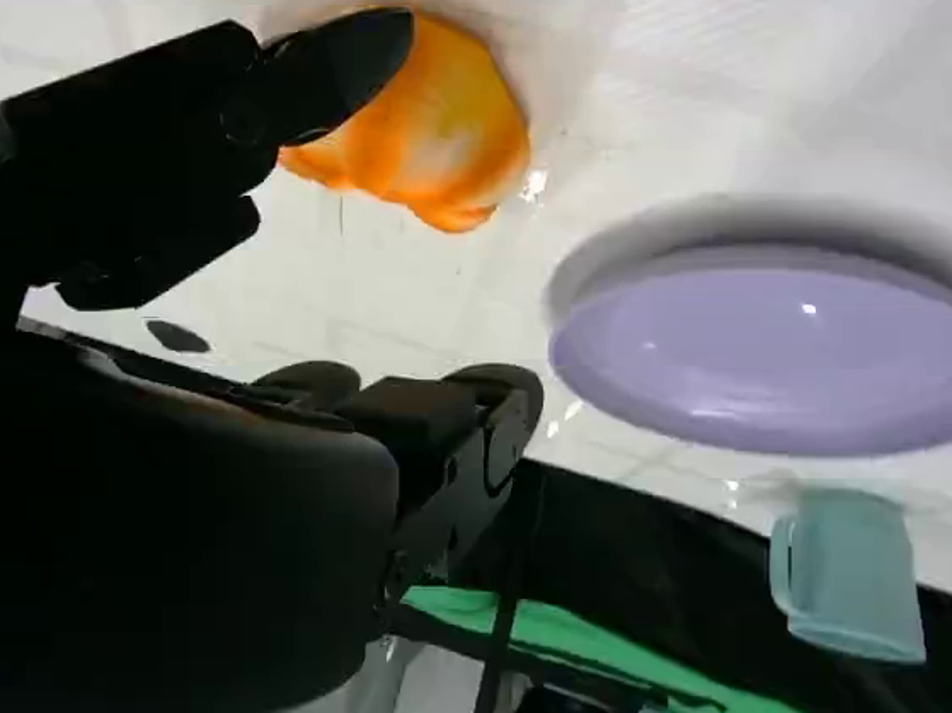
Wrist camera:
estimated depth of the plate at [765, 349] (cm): 33
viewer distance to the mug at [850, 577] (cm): 44
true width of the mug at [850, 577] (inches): 4
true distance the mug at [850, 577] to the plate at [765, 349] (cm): 22
